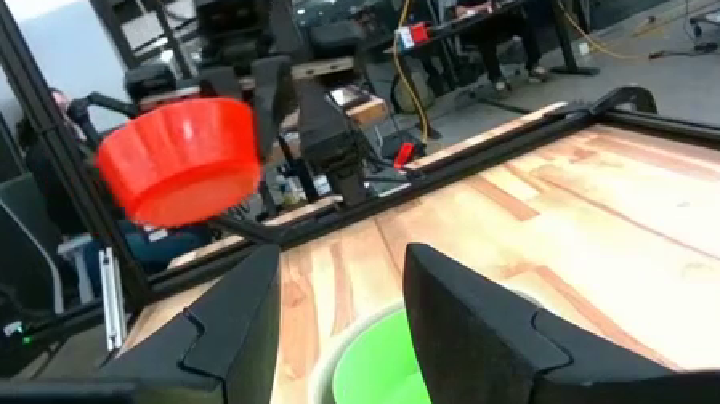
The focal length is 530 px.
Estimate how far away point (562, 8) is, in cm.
401.3
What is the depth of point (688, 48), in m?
3.562
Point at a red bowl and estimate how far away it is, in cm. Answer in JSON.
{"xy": [178, 162], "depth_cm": 32.1}
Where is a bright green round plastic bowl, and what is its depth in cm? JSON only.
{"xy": [380, 396], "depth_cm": 33.7}
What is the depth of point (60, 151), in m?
0.727
